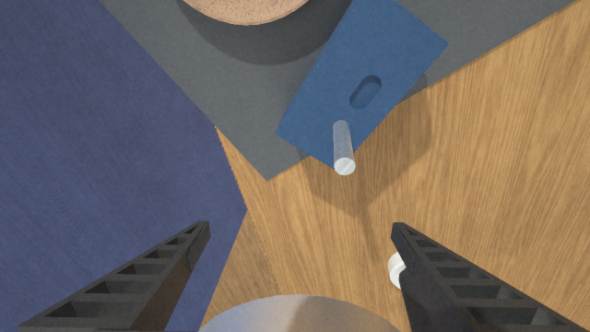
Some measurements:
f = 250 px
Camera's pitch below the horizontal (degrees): 57 degrees
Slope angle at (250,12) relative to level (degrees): 37 degrees
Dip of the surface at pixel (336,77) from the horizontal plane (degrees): 0 degrees
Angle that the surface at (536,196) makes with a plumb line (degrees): 90 degrees
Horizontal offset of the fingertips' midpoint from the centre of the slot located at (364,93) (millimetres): 66 millimetres
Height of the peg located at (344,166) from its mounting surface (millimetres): 67 millimetres
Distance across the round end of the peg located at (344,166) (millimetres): 14 millimetres
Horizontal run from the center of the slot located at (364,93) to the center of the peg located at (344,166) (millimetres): 36 millimetres
